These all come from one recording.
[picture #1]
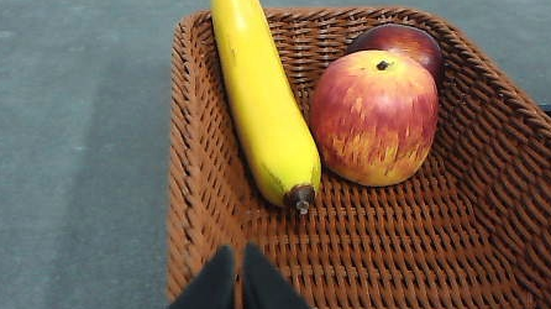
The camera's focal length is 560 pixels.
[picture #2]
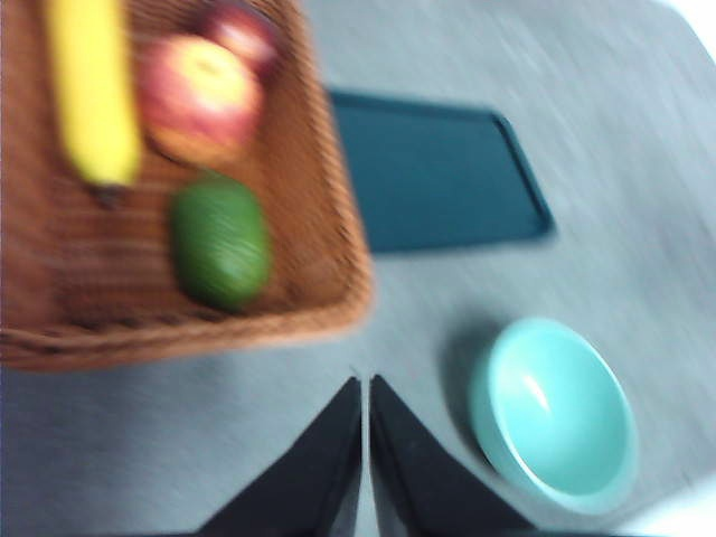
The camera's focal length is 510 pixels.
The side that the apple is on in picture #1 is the right.
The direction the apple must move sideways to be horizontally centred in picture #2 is right.
